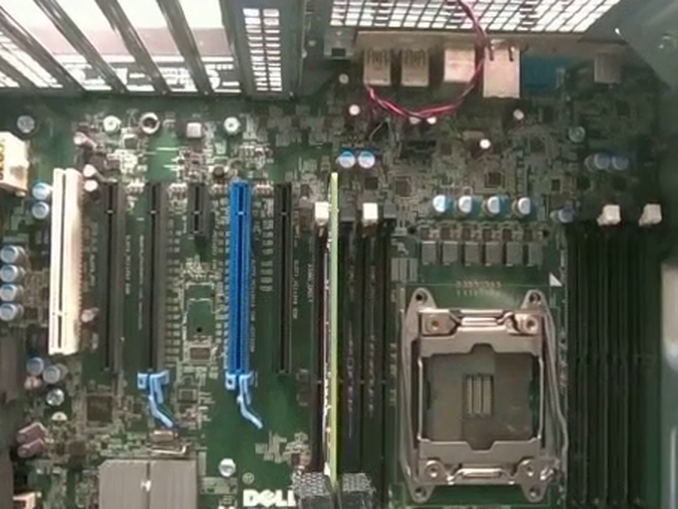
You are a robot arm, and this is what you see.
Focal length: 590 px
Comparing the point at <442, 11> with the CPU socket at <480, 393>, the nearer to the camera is the point at <442, 11>.
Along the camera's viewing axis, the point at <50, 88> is 0.271 m out.
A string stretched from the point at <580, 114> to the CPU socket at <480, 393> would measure 0.149 m.
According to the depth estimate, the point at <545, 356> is 0.291 m from the camera.
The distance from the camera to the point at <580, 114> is 0.304 m.
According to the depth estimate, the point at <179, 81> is 0.266 m from the camera.
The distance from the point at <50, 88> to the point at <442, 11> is 0.181 m.
